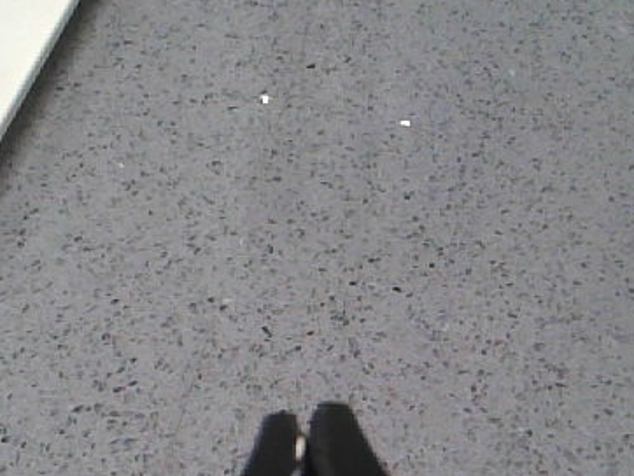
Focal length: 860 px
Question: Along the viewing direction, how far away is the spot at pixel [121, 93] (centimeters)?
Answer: 33.8 centimeters

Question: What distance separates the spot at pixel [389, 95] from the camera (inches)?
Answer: 13.8 inches

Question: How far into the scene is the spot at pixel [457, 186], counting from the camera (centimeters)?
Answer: 32.7 centimeters

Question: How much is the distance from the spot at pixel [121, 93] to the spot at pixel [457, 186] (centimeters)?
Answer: 13.6 centimeters

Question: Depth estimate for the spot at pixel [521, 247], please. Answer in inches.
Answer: 12.3 inches

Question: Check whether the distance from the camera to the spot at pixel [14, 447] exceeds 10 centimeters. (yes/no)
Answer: yes

